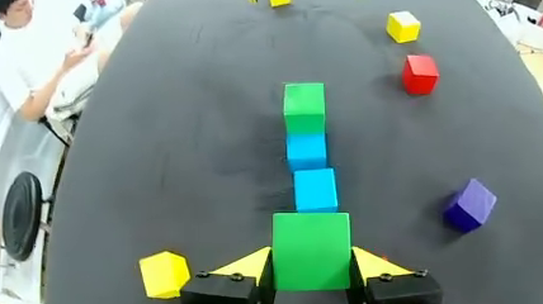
<question>Numbering the items starting from the image's left edge, which gets number 1, the yellow cube at (163, 274) or the green cube at (310, 247)?
1. the green cube 2. the yellow cube</question>
<answer>2. the yellow cube</answer>
<question>If arms enter from the left and right edges of the photo and the nearer arm always does the grasp, should the right arm take the yellow cube at (163, 274)?
1. yes 2. no</question>
<answer>2. no</answer>
